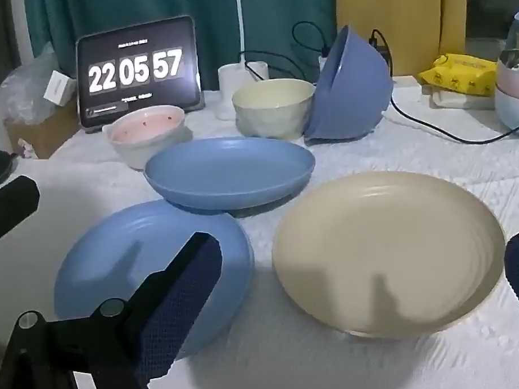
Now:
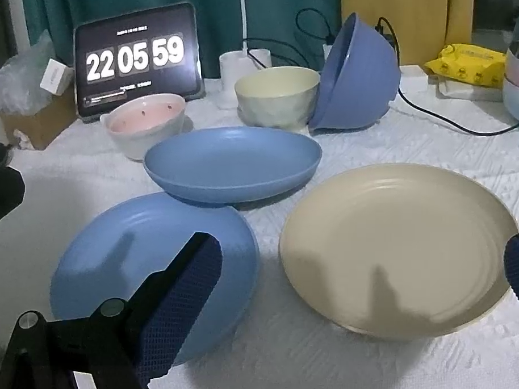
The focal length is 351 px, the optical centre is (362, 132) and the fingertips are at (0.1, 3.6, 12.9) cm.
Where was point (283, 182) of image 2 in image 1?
[278, 189]
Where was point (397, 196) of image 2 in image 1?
[388, 202]
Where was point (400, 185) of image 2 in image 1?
[392, 191]
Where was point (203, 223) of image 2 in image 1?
[201, 227]
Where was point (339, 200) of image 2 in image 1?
[332, 206]
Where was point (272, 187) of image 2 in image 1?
[267, 194]
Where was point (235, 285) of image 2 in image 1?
[230, 287]
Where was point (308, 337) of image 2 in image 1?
[299, 337]
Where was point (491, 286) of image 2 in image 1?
[476, 289]
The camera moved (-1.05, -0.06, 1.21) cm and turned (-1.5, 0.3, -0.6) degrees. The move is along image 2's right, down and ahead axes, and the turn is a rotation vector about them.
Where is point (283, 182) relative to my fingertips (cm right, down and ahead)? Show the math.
Same point in image 1: (278, 189)
Lens distortion: small
Without the rotation = (278, 189) rotated by (1.5, -0.3, 0.6) degrees = (276, 179)
Disparity in x = 276 - 283 = -7 px, too small to triangulate
Estimated depth ~ 30.9 cm
Right of the camera ~ -7.1 cm
Down from the camera ~ 4.5 cm
From the fingertips = (right, down, depth) - fingertips = (-7.1, 4.5, 30.9) - (0.1, 3.6, 12.9) = (-7.2, 0.9, 18.0) cm
If I closed now, would that point be between the fingertips? no
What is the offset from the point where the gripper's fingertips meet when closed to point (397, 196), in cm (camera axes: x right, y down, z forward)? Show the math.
Same point in image 1: (388, 202)
Lens distortion: small
Without the rotation = (388, 202) rotated by (1.5, -0.3, 0.6) degrees = (385, 193)
Disparity in x = 385 - 397 = -12 px
Pixels from centre = 385 - 362 = 23 px
Depth = (focal length * move right - pixels from centre * move ahead) / disparity = (351 * (-1.05) - 23 * 1.21) / (-12) = (-368.55 - 27.83) / (-12) = -396.38 / (-12) = 33.0 cm
Right of the camera ~ 3.3 cm
Down from the camera ~ 6.2 cm
From the fingertips = (right, down, depth) - fingertips = (3.3, 6.2, 33.0) - (0.1, 3.6, 12.9) = (3.2, 2.6, 20.1) cm
If I closed now, would that point be between the fingertips? no
